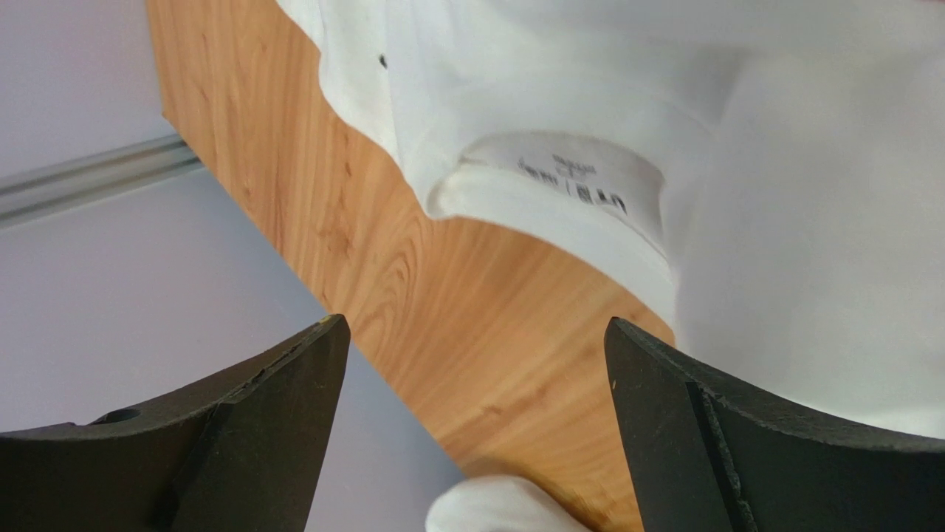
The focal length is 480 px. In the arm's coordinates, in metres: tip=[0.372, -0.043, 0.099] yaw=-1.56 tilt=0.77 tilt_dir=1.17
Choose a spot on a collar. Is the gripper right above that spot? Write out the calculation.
Collar: at (554, 210)
Spot straight below the gripper: (612, 232)
Error right in the picture ≈ -0.029 m
Error up in the picture ≈ 0.001 m
Picture right, in the arm's axes = (cos(yaw), sin(yaw)) = (cos(-1.56), sin(-1.56)) = (0.011, -1.000)
Picture up, in the arm's axes = (-sin(yaw), cos(yaw)) = (1.000, 0.011)
Move = error right * picture right + error up * picture up = -0.029 * (0.011, -1.000) + 0.001 * (1.000, 0.011) = (0.001, 0.029) m
Target = tip + move = (0.372, -0.043) + (0.001, 0.029) = (0.373, -0.014) m
Distance to move = sqrt(0.001^2 + 0.029^2) = 0.029 m
Lined up (within 0.02 m)? 0.029 >= 0.02, so no
